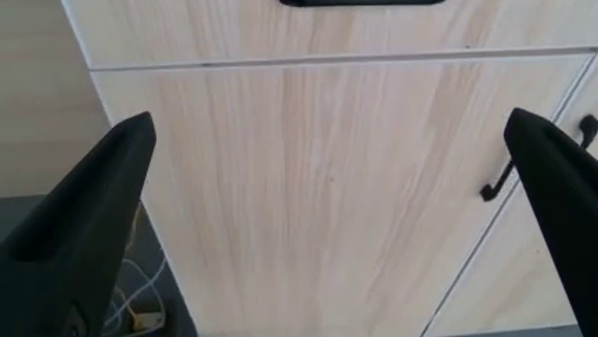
Between the point at (295, 6) and the point at (58, 60), the one that lies farther from the camera is the point at (58, 60).
From where the picture was taken, the point at (136, 75) is about 0.39m away.
The distance of the point at (172, 176) from the point at (295, 6) is about 0.27m.
As the crow flies, the point at (453, 24) to the point at (58, 60) is 0.78m.
The photo places the point at (276, 32) at a depth of 0.37m.
From the lens, the point at (453, 24) is about 0.39m away.
Along the camera's viewing axis, the point at (220, 247) is 0.65m out.
